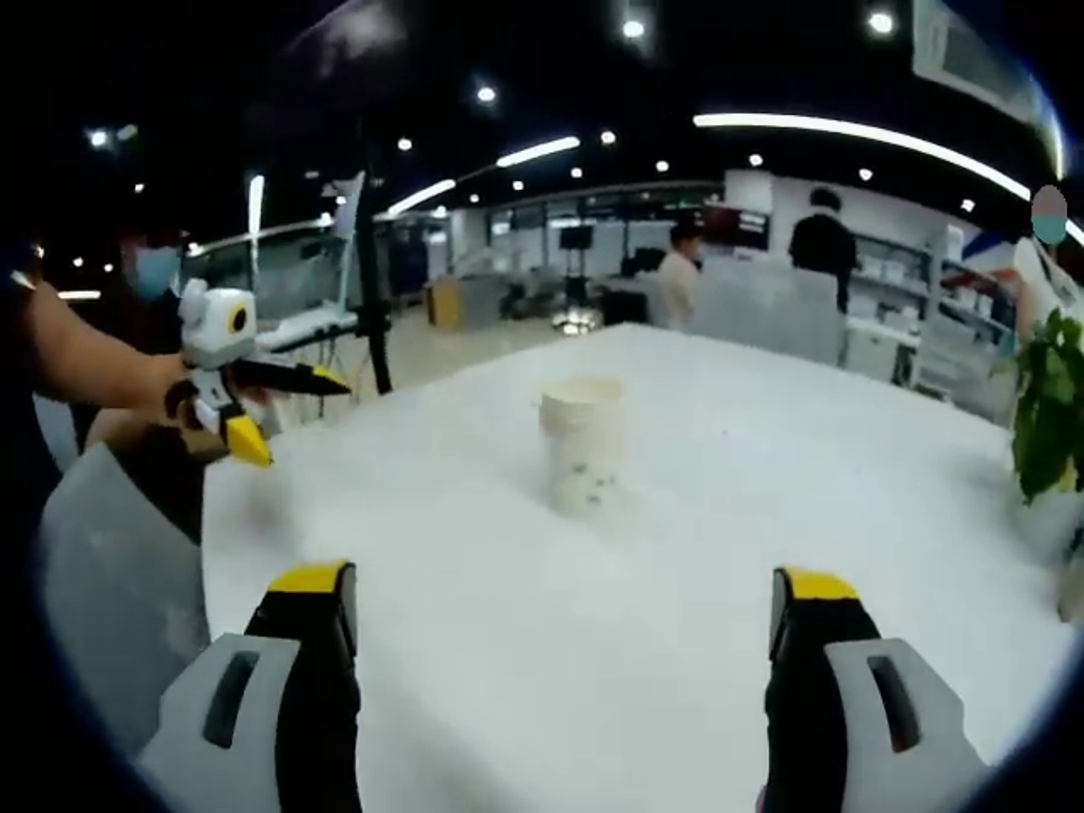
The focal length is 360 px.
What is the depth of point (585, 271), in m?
5.489
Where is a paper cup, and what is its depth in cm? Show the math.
Pixel: (581, 415)
Endpoints: (548, 447), (623, 444)
Size in pixels = sqrt((623 - 548)^2 + (447 - 444)^2) = 75 px
Actual size: about 5.9 cm
Depth = focal length * actual size / size in pixels = 360 * 5.9 / 75 = 28.3 cm
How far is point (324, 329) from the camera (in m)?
0.461
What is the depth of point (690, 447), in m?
0.414
